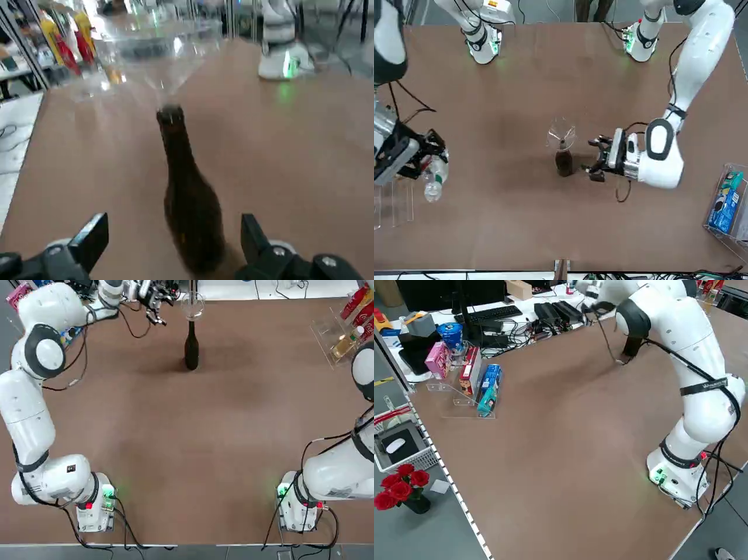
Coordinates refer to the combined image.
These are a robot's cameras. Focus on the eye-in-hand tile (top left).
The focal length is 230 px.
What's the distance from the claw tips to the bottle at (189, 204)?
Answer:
13.9 centimetres
